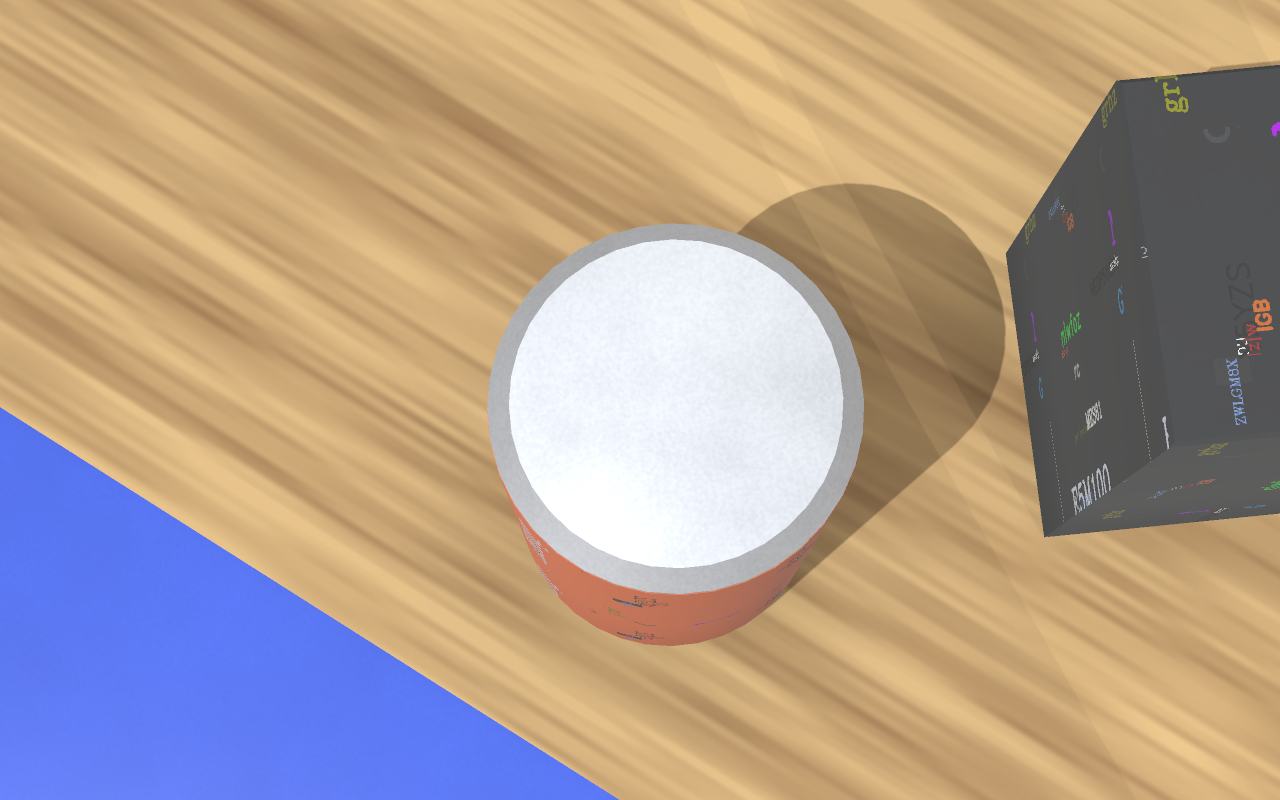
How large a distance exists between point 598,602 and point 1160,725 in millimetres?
144

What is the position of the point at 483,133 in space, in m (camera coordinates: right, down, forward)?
(-0.037, -0.062, 0.524)

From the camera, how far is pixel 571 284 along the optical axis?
1.285 feet

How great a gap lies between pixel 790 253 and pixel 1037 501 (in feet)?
0.263

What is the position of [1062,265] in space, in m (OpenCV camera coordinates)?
(0.086, -0.027, 0.457)

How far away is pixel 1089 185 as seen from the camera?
0.426m

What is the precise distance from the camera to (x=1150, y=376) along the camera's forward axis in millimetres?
394

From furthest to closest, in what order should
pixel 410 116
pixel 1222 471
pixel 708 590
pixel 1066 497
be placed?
pixel 410 116
pixel 1066 497
pixel 1222 471
pixel 708 590

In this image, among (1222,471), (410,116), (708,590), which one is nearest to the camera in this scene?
(708,590)

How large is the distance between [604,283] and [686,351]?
1.9cm

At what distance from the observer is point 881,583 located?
50.4 centimetres

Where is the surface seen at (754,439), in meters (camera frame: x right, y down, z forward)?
(0.020, 0.007, 0.387)

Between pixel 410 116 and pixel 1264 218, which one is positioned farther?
pixel 410 116

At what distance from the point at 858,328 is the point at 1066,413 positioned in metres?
0.064

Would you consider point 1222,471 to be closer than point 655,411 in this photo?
No

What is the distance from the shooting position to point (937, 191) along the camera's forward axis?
521 mm

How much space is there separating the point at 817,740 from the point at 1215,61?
0.185 m

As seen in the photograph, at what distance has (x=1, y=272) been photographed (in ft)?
1.699

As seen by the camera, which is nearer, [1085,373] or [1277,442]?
[1277,442]

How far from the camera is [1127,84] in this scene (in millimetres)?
396

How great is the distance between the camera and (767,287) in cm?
39.2

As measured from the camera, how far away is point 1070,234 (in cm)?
44.7

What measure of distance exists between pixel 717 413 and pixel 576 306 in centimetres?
3.1
